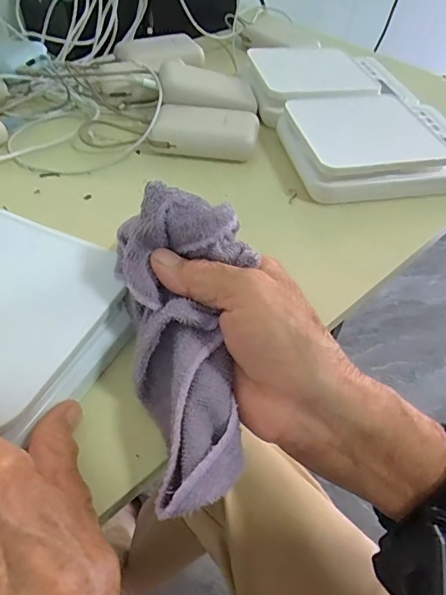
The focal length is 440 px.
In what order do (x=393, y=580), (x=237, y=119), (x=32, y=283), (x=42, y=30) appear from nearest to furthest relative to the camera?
1. (x=393, y=580)
2. (x=32, y=283)
3. (x=237, y=119)
4. (x=42, y=30)

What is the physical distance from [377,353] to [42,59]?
3.265 ft

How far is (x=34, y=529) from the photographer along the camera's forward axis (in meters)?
0.156

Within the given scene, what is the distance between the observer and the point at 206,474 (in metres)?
0.190

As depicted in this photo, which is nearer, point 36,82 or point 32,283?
point 32,283

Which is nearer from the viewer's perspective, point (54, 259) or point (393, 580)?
point (393, 580)

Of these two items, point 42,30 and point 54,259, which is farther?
point 42,30

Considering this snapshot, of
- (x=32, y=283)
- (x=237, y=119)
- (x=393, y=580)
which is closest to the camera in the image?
(x=393, y=580)

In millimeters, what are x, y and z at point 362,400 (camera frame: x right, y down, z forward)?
(62, 46, 193)

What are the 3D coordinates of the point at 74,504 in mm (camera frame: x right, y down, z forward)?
(-61, 85, 178)

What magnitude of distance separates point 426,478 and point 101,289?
199 millimetres

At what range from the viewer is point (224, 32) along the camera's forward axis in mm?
650

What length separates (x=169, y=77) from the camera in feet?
1.465

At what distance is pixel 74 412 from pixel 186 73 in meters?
0.376

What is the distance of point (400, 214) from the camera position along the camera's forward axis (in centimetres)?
40.8

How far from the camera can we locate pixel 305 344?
0.636 feet

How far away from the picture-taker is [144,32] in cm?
58.3

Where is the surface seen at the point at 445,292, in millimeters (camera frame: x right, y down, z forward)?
(681, -16, 1334)

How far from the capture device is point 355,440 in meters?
0.195

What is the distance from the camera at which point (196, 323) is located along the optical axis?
0.221 metres

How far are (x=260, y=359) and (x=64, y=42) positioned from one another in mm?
514

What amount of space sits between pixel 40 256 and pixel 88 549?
0.596 feet

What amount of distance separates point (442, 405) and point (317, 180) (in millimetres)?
903
